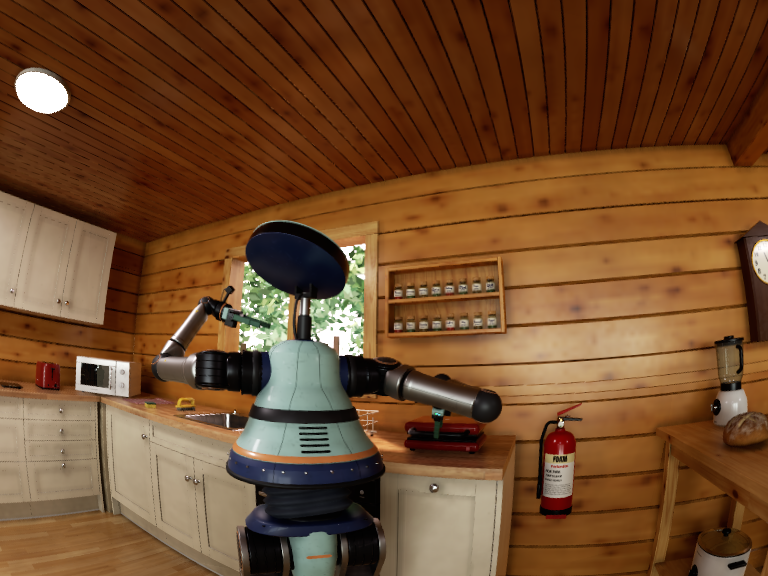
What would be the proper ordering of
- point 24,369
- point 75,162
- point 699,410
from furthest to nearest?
point 24,369
point 75,162
point 699,410

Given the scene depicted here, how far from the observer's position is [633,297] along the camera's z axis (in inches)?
59.44

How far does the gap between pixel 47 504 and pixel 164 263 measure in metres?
2.256

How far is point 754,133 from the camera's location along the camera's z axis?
3.498 feet

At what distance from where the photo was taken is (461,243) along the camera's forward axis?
191.6 cm

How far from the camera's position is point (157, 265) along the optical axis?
9.870ft

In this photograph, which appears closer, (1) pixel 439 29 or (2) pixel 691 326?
(1) pixel 439 29

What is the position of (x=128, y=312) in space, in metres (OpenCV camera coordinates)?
(-2.386, 0.229, 2.951)

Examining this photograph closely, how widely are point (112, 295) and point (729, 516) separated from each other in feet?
15.024

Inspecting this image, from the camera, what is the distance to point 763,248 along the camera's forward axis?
115.2 centimetres

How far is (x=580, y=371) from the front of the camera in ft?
5.097

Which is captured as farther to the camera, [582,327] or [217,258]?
[217,258]

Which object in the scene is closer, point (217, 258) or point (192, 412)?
point (192, 412)

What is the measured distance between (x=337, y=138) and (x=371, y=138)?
0.168m

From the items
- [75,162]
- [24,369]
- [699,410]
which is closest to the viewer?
[699,410]

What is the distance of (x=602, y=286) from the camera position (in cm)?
158.4

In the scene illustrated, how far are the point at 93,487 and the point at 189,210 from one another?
87.26 inches

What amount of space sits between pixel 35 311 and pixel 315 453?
2.599 m

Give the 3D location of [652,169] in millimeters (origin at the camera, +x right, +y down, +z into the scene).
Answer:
(1409, -622, 1557)

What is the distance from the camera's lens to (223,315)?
117.8 cm

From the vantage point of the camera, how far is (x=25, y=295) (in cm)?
179.9

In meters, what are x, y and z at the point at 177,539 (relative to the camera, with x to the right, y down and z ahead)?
(-1.193, 1.453, 1.603)

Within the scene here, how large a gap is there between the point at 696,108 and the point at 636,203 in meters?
0.596
